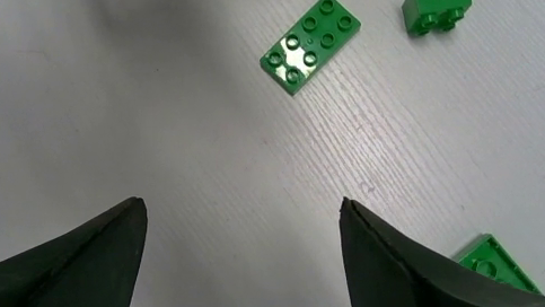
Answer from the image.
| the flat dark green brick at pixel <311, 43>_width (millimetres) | 34 |
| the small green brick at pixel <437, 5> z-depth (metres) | 0.260 |
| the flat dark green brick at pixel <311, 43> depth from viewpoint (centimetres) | 28.8 |
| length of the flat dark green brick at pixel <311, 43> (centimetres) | 6.6 |
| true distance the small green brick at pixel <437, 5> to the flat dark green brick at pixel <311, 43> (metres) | 0.078 |
